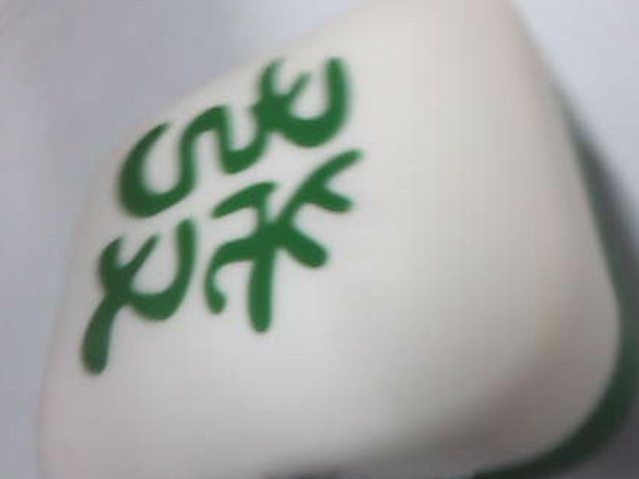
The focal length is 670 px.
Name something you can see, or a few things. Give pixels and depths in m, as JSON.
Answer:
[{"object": "foam mahjong", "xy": [342, 266], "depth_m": 0.102}]

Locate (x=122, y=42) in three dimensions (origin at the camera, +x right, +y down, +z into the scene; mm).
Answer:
(-69, -69, 244)

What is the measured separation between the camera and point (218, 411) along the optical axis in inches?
4.06

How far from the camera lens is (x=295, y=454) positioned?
0.320ft

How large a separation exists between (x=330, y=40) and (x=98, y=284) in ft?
0.207

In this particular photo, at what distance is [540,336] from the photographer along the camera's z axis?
0.097 meters

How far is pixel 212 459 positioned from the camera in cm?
10.3

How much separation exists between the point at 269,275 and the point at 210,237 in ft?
0.053

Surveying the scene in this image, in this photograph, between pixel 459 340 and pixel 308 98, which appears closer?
pixel 459 340

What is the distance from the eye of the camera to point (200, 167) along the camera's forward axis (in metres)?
0.128

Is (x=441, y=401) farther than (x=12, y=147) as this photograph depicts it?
No

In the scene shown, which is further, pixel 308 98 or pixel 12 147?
pixel 12 147

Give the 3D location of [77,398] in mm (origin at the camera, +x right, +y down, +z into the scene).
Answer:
(-42, 28, 123)

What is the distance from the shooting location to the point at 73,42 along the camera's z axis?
0.260 m

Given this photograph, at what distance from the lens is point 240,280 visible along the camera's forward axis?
0.362 feet

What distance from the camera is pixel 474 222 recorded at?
0.099 metres

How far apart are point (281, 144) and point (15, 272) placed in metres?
0.164
